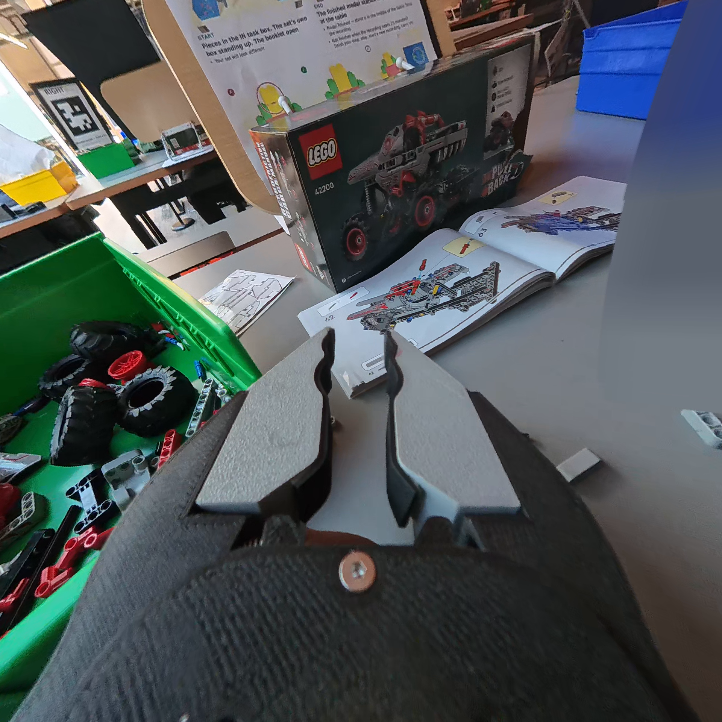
Input: Estimate the distance from the camera to the surface at (x=552, y=357). Round it. Don't use digits.
Output: Twenty-one centimetres.
Input: Out of the surface at (x=441, y=460) and the surface at (x=152, y=419), which is closer in?
Output: The surface at (x=441, y=460).
Input: How far back from the lens is the surface at (x=463, y=345)? Round it. Don't use digits.
Output: Twenty-three centimetres.
Input: Tell me how far into the scene the surface at (x=165, y=208) sits, measured from the camera. Round it. Don't use digits.
Output: Three hundred thirty-eight centimetres.
